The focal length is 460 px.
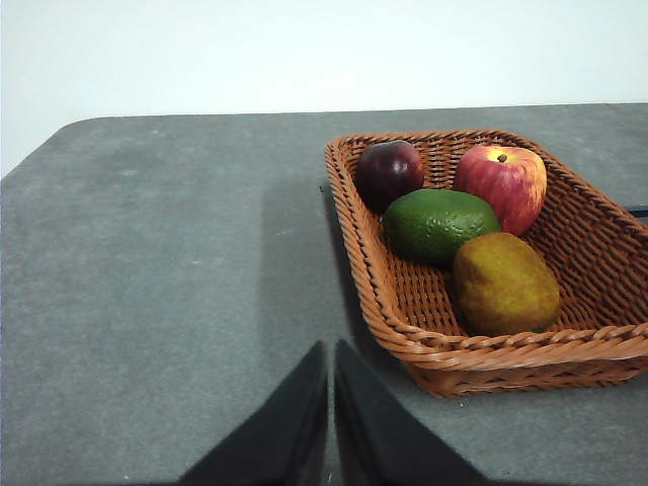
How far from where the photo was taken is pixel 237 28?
634mm

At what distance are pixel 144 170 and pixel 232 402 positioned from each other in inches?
13.66

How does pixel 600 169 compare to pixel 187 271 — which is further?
pixel 600 169

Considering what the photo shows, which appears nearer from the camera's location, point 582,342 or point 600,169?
point 582,342

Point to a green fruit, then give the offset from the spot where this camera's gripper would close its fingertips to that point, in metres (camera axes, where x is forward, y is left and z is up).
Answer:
[440, 224], offset (0.191, -0.074, 0.043)

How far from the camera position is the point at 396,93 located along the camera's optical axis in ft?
2.348

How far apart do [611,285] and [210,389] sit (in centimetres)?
25.9

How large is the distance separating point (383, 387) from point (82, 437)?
205 millimetres

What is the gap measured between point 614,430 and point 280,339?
0.627 ft

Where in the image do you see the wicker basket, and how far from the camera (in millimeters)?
(404, 334), 215 millimeters

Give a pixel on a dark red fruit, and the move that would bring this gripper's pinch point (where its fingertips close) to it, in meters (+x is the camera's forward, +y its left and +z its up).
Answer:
(390, 172), offset (0.258, -0.048, 0.089)

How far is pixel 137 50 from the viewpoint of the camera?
630mm

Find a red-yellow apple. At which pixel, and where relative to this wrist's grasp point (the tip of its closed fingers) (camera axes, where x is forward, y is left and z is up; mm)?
(502, 183), offset (217, -125, 74)

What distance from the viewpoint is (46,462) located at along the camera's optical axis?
0.727 feet

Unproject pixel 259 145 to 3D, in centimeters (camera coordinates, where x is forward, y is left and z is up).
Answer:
(58.8, 9.2, 12.6)

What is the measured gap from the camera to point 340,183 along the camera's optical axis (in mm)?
351

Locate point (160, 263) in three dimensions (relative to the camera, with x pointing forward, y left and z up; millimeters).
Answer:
(362, 135, -16)

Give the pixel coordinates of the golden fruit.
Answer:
(504, 282)

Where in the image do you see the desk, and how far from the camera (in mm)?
[152,282], 342 mm

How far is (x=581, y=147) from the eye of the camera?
59.6 cm

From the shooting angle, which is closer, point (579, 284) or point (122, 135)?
point (579, 284)

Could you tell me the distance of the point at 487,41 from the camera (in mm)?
692

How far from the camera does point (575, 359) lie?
0.205 m
